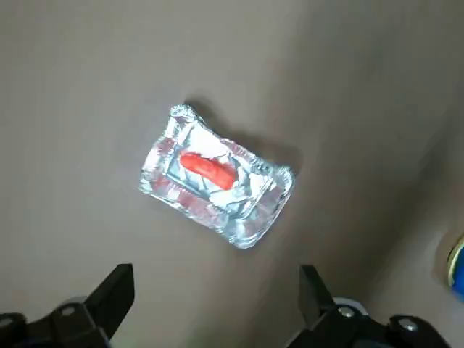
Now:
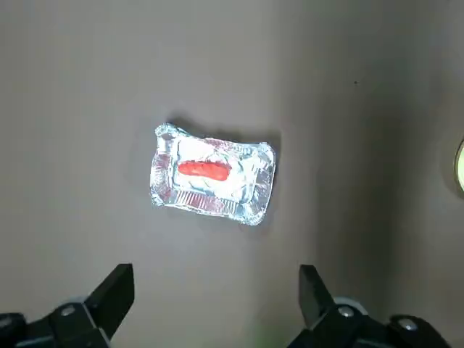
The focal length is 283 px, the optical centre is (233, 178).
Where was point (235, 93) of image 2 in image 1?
[273, 99]
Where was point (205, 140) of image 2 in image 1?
[224, 140]
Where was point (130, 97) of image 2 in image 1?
[152, 56]
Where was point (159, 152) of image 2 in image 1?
[166, 134]
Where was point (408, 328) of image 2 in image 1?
on the gripper
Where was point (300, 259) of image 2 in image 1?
[271, 291]
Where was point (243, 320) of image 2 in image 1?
[189, 332]
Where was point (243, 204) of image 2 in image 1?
[236, 220]
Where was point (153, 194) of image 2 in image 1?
[143, 179]
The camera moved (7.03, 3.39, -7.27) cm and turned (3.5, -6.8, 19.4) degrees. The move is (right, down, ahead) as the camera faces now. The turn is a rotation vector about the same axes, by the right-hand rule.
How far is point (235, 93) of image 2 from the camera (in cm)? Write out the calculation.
Same point in image 1: (273, 99)
Lens distortion: small
Without the rotation = (273, 99) rotated by (-3.5, 6.8, -19.4) degrees = (280, 101)
Disparity in x = 280 - 235 = 45 px
Pixels from centre = 280 - 233 = 47 px
Depth = (focal length * move right - pixels from centre * move ahead) / disparity = (283 * 7.03 - 47 * (-7.27)) / 45 = (1989.49 - (-341.69)) / 45 = 2331.18 / 45 = 51.8 cm
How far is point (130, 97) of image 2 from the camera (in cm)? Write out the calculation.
Same point in image 1: (152, 56)
Lens distortion: small
Without the rotation = (152, 56) rotated by (-3.5, 6.8, -19.4) degrees = (157, 106)
Disparity in x = 157 - 130 = 27 px
Pixels from centre = 157 - 233 = -76 px
Depth = (focal length * move right - pixels from centre * move ahead) / disparity = (283 * 7.03 - (-76) * (-7.27)) / 27 = (1989.49 - 552.52) / 27 = 1436.97 / 27 = 53.2 cm
